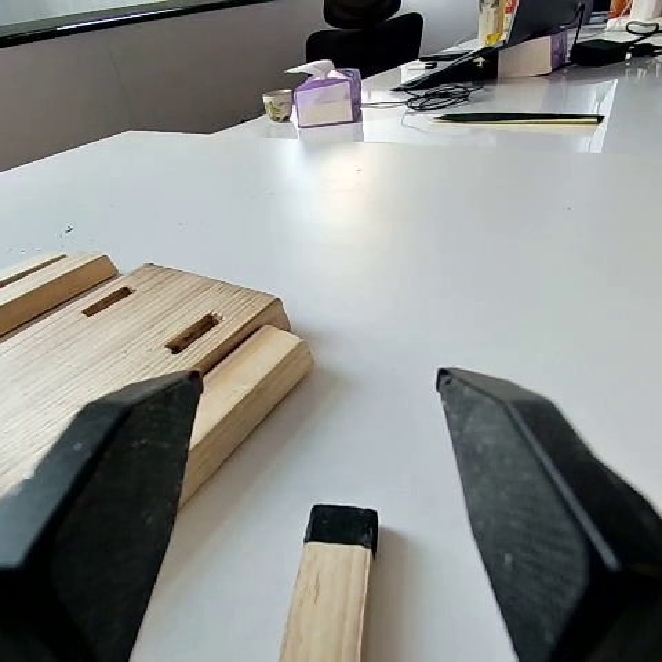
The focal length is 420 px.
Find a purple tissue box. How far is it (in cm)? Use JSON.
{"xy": [324, 102], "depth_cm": 68.5}
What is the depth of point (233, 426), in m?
0.182
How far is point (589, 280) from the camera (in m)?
0.253
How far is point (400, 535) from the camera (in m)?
0.147
